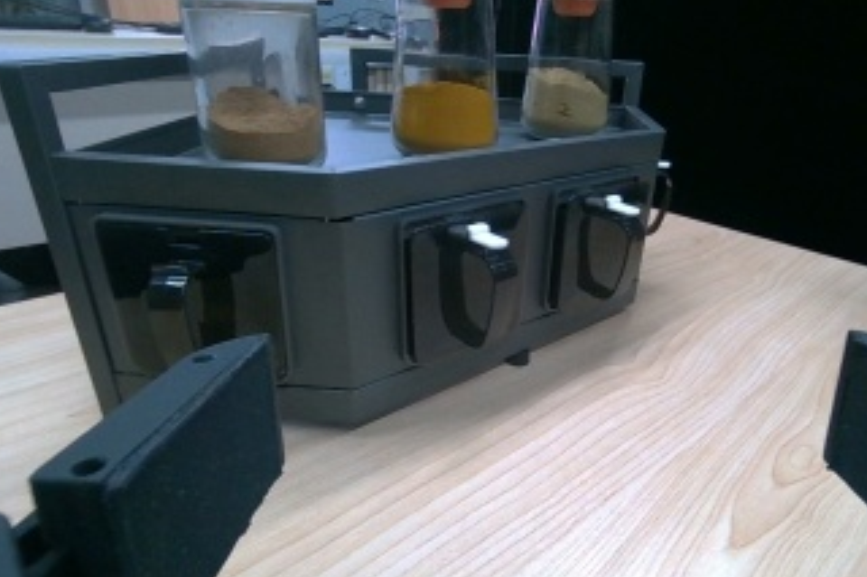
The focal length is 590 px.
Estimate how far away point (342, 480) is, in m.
0.321
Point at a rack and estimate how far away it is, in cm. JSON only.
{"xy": [361, 185], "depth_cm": 30.4}
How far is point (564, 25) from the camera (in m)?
0.435
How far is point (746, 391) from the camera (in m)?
0.429
